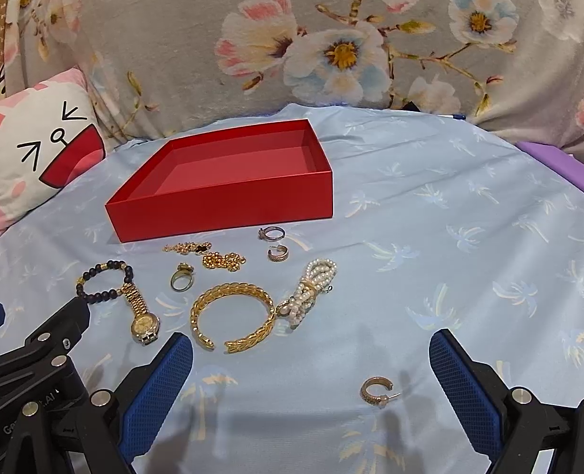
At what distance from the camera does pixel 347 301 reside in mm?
198

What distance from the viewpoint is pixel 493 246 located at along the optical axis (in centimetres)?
22.9

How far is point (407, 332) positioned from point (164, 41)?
2.251 feet

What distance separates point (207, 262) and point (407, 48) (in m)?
0.56

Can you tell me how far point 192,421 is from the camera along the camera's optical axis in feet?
0.43

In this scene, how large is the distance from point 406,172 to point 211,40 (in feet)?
1.56

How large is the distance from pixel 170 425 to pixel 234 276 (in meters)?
0.13

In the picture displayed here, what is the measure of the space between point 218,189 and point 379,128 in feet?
1.13

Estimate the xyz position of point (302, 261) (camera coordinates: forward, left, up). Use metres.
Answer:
(0.241, -0.009, -0.020)

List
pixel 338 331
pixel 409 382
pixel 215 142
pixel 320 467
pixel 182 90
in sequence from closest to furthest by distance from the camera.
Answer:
1. pixel 320 467
2. pixel 409 382
3. pixel 338 331
4. pixel 215 142
5. pixel 182 90

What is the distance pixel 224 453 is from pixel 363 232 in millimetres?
212

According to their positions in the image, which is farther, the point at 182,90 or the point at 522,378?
the point at 182,90

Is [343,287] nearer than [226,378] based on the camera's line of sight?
No

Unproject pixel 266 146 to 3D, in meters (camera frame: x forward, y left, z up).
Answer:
(0.479, 0.044, 0.152)

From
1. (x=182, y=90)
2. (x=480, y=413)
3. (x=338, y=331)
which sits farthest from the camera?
(x=182, y=90)

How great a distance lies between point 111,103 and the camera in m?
0.59

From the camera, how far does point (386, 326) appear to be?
0.17 m

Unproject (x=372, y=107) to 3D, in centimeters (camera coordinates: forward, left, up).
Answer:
(59.3, -17.4, 29.1)

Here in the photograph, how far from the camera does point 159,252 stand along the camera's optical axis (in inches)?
10.61

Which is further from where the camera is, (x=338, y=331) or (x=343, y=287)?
(x=343, y=287)

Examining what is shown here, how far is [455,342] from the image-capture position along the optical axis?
0.09 meters

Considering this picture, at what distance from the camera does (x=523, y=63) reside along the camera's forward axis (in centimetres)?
40.3

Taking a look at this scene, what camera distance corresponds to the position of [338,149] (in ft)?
1.49
